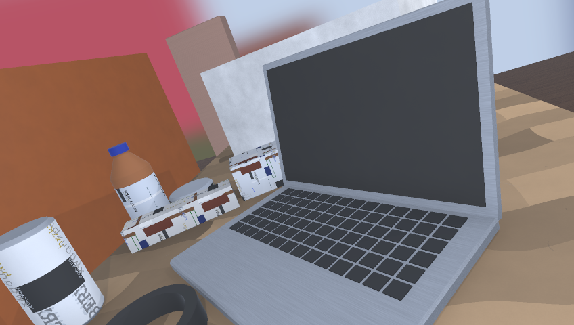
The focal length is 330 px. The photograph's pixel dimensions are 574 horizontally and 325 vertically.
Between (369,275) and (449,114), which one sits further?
(449,114)

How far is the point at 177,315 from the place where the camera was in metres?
0.327

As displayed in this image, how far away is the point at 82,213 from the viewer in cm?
84.3

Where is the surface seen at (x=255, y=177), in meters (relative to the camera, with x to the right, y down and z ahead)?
(-0.052, 0.025, 0.543)

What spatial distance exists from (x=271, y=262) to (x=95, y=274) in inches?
12.19

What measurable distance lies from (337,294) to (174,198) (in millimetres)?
399

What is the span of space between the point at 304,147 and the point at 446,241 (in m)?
0.230

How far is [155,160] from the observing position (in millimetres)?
1158

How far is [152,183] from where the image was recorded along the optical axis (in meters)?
0.549

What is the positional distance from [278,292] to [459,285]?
144 millimetres

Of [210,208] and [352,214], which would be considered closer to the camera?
[352,214]

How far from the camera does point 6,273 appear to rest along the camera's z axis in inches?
12.92

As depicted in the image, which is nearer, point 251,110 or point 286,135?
point 286,135

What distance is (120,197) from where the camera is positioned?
54.0 centimetres

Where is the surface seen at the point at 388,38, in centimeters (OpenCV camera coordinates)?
(9.8, -12.0, 32.0)

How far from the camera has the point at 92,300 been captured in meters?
0.375

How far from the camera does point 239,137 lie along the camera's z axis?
691 millimetres
